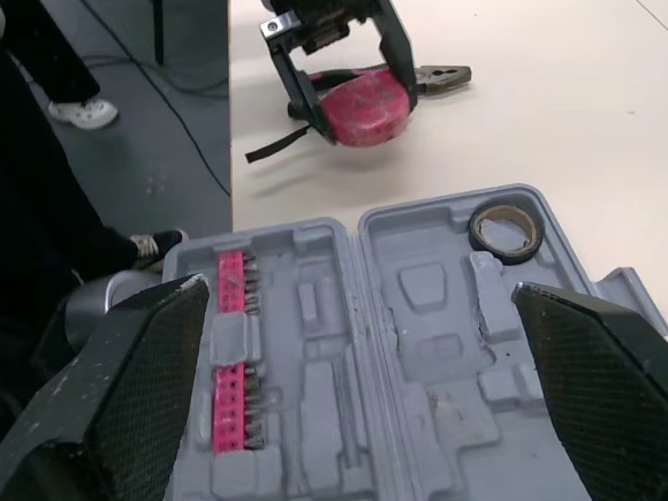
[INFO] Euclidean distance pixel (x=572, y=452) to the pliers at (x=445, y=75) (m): 0.345
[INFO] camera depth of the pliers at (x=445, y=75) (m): 0.370
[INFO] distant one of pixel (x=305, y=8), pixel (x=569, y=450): pixel (x=305, y=8)
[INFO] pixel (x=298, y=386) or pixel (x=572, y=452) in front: pixel (x=572, y=452)
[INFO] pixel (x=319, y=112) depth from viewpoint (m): 0.299
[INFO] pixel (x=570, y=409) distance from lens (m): 0.080
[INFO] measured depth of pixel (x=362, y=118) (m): 0.292
